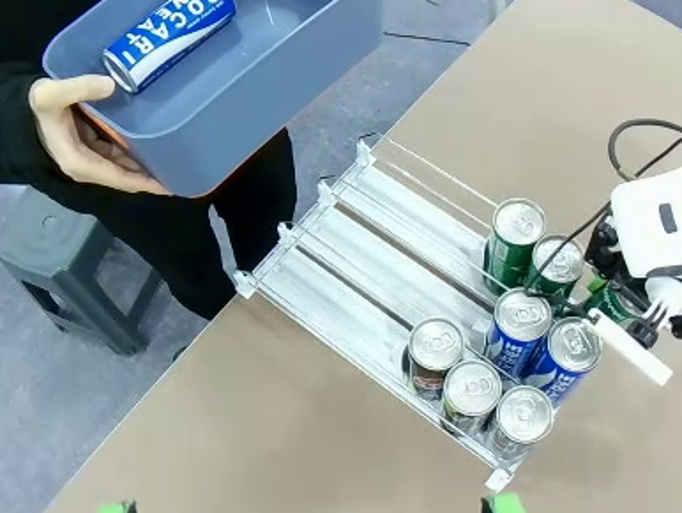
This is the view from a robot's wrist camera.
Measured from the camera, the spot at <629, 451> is 62.1 centimeters away.
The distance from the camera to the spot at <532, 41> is 88.6 centimeters.
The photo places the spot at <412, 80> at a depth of 205.2 centimeters.
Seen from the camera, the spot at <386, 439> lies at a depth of 65.6 centimeters.
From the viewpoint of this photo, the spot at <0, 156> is 53.1 centimeters away.
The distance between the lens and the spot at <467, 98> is 84.7 centimeters.
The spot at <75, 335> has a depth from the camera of 172.9 centimeters.
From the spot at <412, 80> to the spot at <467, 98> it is 126.2 centimeters.
